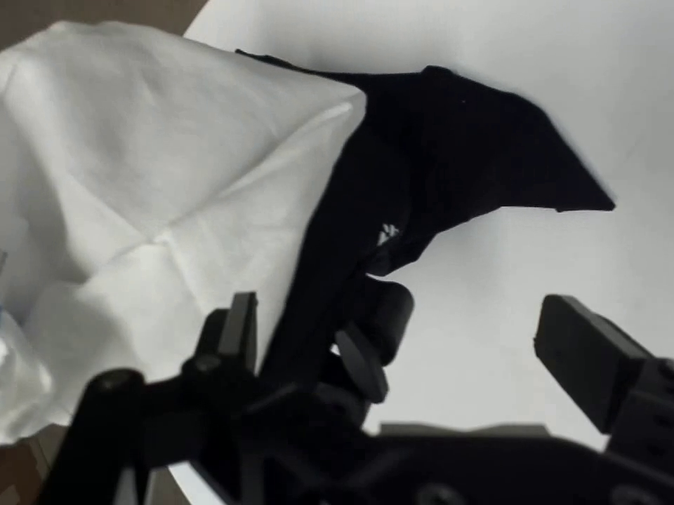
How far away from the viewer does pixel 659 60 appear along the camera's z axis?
376mm

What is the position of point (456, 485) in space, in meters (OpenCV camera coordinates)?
(0.017, 0.034, 0.077)

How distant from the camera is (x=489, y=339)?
0.489 m

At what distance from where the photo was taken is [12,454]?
1.959 metres

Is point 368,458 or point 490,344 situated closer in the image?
point 368,458

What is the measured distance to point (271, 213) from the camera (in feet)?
0.719

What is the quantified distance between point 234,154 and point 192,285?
2.58 inches

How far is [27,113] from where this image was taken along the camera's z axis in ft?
0.781

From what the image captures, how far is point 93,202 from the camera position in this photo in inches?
8.92

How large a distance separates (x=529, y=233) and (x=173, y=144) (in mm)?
316

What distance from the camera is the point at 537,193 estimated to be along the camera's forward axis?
0.410 metres

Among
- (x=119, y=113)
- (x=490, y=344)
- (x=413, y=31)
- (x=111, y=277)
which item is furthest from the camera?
(x=490, y=344)

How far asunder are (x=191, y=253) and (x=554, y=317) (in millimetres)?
137

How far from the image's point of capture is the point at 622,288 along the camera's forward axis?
437 millimetres

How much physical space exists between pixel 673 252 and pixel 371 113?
25.5cm

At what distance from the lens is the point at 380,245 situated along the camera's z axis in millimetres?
287

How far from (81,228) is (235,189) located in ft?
0.248

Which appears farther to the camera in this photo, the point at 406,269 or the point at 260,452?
the point at 406,269

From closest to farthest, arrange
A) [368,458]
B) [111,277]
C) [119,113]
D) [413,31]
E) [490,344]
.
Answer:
[368,458], [111,277], [119,113], [413,31], [490,344]

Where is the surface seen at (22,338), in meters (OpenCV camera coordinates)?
(-0.121, 0.033, 0.190)

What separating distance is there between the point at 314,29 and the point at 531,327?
324 mm

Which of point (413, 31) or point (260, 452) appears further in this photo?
point (413, 31)

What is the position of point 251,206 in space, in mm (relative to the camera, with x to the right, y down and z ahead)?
(-37, -20, 218)
